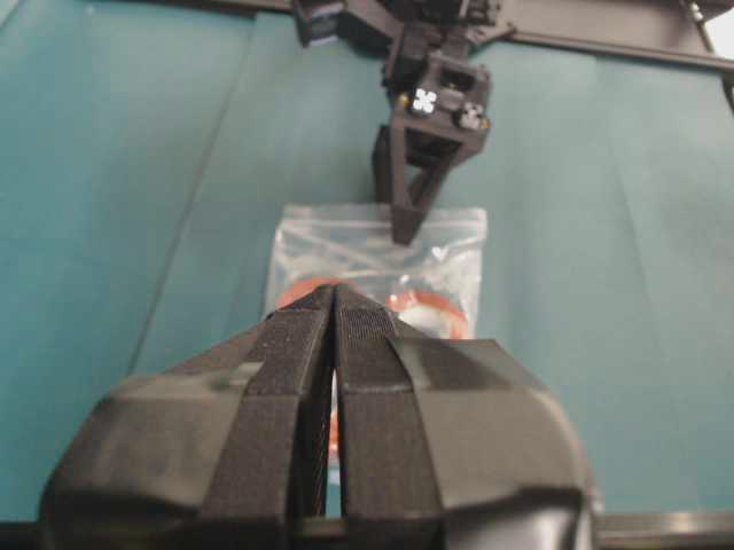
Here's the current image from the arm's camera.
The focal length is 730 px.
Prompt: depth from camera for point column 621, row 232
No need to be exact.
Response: 56cm

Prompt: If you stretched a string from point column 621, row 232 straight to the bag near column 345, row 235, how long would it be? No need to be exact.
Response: 21cm

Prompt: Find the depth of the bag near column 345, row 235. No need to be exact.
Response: 52cm

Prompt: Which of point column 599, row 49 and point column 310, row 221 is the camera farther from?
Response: Point column 599, row 49

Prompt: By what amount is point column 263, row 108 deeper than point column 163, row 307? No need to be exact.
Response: 17cm

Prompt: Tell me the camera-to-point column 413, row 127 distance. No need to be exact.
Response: 44cm

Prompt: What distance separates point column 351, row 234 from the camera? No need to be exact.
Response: 52cm

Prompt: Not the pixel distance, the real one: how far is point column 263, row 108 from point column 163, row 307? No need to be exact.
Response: 24cm

